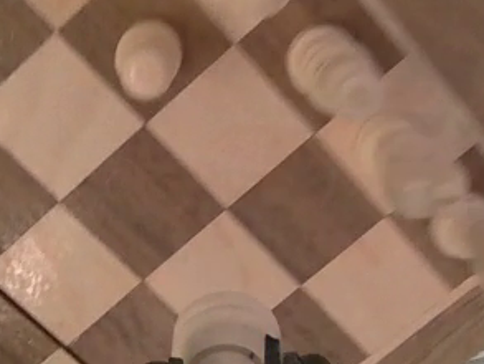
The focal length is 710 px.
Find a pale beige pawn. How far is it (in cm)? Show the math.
Pixel: (147, 48)
Edges: (148, 20), (148, 100)
Span in pixels = 100 - 20 = 80 px
Actual span ≈ 1.9 cm
Distance = focal length * actual span / span in pixels = 710 * 1.9 / 80 = 16.9 cm
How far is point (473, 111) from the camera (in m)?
0.181
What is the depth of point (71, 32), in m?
0.168
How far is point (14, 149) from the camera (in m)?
0.175
